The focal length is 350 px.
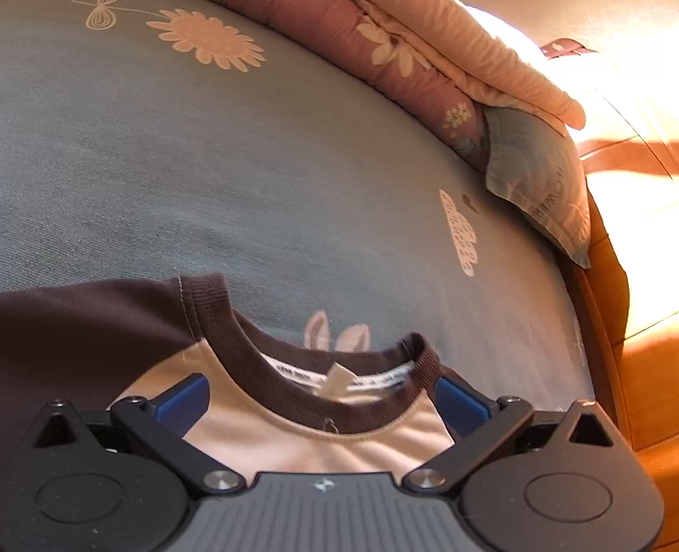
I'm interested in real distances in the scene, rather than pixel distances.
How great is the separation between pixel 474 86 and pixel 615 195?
523 millimetres

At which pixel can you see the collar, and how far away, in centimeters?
[253, 353], 17.7 centimeters

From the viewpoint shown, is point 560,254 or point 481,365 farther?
point 560,254

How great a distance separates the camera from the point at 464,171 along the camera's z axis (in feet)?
1.947

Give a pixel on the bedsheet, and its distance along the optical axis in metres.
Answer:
[141,166], 0.193 metres

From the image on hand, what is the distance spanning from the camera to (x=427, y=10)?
0.431 m

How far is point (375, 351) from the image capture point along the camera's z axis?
24.2cm

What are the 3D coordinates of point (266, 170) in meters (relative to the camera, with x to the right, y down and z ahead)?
(-0.058, -0.085, 0.266)

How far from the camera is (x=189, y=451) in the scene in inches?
2.59

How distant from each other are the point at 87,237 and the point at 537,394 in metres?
0.518

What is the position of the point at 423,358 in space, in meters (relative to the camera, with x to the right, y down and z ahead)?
(0.062, 0.060, 0.245)

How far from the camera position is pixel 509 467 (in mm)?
58

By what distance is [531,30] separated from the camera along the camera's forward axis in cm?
111.9

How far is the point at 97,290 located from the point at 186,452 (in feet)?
0.382

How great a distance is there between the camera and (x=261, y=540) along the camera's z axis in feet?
0.138

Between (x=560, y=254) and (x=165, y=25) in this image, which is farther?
(x=560, y=254)

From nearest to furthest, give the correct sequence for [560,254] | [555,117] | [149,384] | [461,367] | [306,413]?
[149,384] < [306,413] < [461,367] < [555,117] < [560,254]

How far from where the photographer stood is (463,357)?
31.6 centimetres

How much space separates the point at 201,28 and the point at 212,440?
0.426 m
